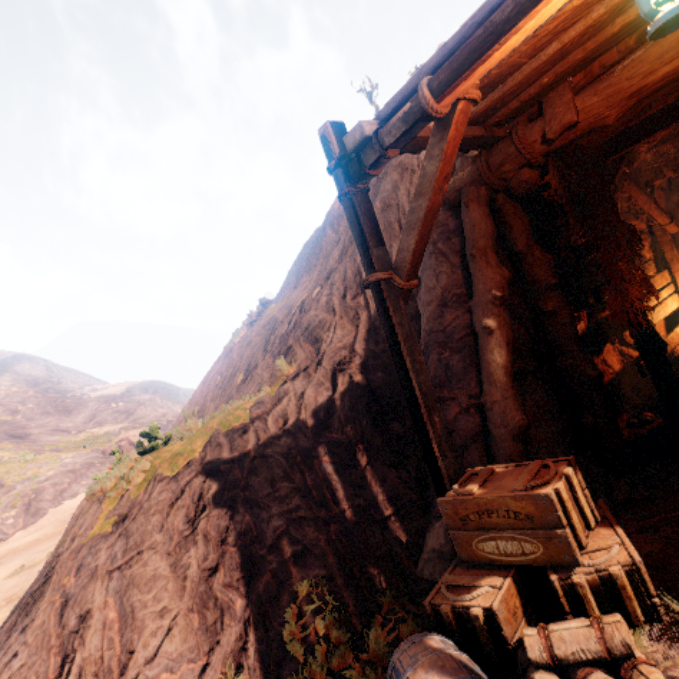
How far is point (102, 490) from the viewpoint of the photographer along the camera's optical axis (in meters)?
6.81

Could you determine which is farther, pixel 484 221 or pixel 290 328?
pixel 290 328

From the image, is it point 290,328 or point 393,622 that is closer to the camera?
point 393,622

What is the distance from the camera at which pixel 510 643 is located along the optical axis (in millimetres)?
3528

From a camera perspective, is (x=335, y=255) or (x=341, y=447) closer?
(x=341, y=447)

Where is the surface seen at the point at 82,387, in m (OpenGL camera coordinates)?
(-38.34, -6.91, -69.04)

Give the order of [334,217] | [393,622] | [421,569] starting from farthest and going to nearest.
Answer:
[334,217]
[421,569]
[393,622]

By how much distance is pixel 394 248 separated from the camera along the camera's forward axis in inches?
318

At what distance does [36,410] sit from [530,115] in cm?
6570

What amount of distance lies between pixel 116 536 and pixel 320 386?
3.29m

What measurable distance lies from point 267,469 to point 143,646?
7.20 ft

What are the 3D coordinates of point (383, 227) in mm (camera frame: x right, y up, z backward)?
(826, 2127, -8465)

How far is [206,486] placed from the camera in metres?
5.96

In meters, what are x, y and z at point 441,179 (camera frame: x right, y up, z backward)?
(0.88, 1.38, -3.86)

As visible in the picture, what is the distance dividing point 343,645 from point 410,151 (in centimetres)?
490

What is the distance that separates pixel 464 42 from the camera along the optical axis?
3334 millimetres

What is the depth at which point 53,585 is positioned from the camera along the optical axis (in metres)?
5.49

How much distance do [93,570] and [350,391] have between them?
3.85m

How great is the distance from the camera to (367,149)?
4.12 metres

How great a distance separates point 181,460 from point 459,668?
14.6 feet

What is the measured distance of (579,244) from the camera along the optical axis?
701 cm

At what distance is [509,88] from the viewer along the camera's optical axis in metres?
4.40

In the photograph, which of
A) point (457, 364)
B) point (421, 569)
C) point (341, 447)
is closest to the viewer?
point (421, 569)
